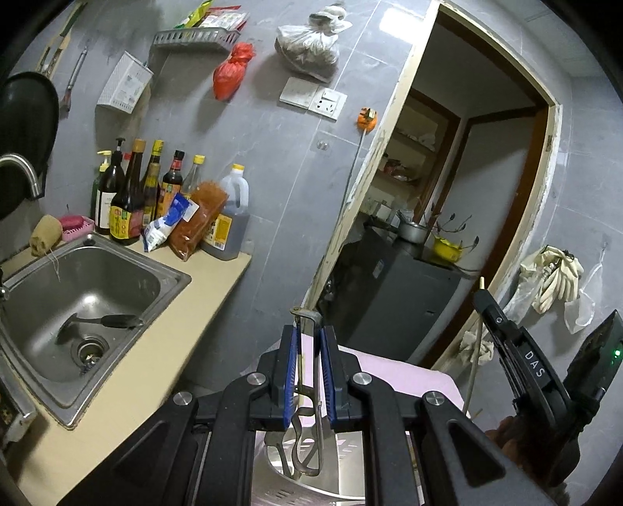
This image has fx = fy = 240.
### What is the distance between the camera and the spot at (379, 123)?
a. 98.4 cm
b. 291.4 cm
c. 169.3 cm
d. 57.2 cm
d

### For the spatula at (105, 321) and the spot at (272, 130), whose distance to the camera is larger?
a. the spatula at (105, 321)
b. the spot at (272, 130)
b

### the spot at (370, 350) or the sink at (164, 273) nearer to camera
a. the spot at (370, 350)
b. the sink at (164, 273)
b

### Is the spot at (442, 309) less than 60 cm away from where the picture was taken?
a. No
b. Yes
a

